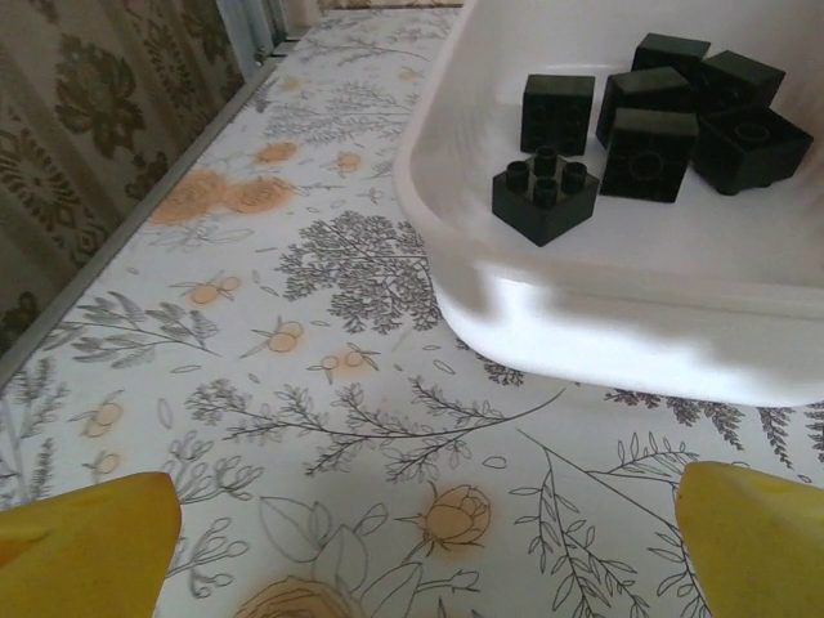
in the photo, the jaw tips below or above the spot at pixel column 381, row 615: Above.
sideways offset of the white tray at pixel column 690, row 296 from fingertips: Right: 0.058 metres.
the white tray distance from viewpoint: 0.110 metres.
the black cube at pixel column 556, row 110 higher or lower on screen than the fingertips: Higher.
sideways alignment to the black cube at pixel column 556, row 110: Right: 0.063 metres.
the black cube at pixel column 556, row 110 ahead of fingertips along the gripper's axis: 0.181 metres.
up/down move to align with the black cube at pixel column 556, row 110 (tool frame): Up: 0.054 metres.
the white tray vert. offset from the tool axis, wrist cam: Up: 0.027 metres.
